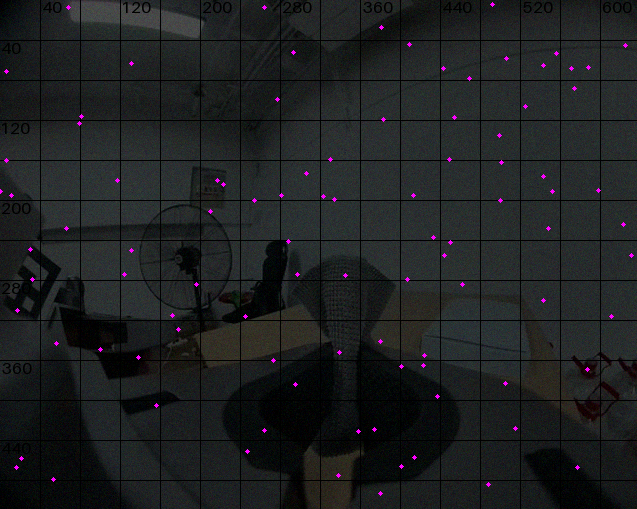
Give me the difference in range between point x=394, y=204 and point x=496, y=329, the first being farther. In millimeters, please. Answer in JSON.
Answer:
{"estimate_mm": 791}
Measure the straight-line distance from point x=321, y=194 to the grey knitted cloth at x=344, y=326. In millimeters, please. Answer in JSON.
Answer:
{"estimate_mm": 1607}
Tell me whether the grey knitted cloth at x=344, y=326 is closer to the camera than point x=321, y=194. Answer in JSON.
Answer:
{"estimate": true}
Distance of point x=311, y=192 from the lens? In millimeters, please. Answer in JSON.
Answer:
{"estimate_mm": 1696}
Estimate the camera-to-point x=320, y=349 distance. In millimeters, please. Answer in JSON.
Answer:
{"estimate_mm": 90}
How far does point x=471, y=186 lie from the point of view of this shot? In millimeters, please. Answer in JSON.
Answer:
{"estimate_mm": 722}
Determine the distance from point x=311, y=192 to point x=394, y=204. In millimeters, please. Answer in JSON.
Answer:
{"estimate_mm": 868}
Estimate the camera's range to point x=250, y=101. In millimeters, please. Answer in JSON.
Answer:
{"estimate_mm": 2024}
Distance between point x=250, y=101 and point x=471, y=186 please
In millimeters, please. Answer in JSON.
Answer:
{"estimate_mm": 2760}
